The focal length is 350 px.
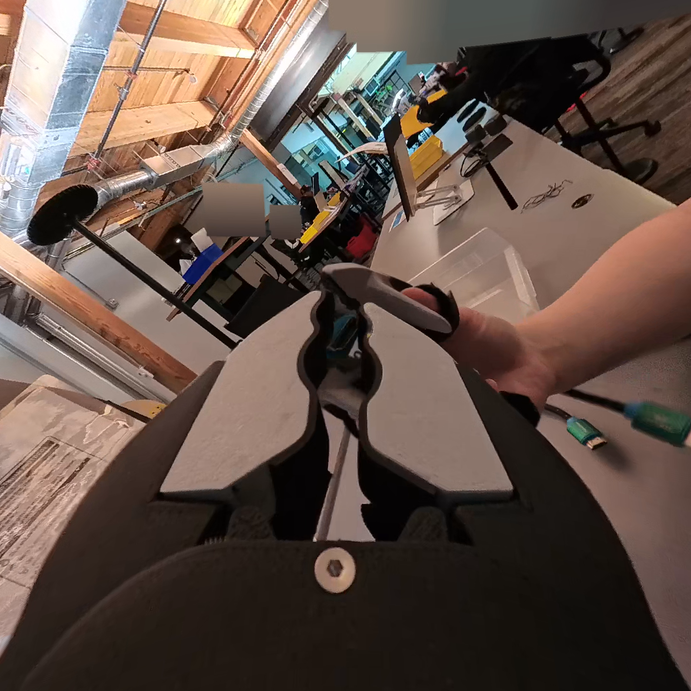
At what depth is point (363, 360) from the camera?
0.332 feet

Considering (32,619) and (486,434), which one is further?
(486,434)

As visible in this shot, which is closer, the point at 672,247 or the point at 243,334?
the point at 672,247

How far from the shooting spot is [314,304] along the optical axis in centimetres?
12.0

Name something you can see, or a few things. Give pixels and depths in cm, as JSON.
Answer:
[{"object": "blue-collared plug", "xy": [343, 334], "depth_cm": 18.9}, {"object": "grey table", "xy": [674, 564], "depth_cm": 24.7}]

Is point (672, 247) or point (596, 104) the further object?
point (596, 104)

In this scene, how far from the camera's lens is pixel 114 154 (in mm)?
4420

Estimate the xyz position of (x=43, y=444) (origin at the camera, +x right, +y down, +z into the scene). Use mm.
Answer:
(-356, 115, 424)

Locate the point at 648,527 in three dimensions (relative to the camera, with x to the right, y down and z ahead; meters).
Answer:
(0.228, 0.135, 0.269)

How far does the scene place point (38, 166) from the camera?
2502 mm

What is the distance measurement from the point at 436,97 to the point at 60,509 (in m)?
2.453

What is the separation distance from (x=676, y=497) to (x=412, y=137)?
7.733 feet

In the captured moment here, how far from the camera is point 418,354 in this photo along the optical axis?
3.85 inches

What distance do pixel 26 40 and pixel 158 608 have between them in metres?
3.217

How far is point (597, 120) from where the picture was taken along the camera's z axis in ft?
7.768

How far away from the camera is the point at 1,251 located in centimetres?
252.7

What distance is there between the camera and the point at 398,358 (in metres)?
0.096

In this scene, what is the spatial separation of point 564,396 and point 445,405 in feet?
1.267
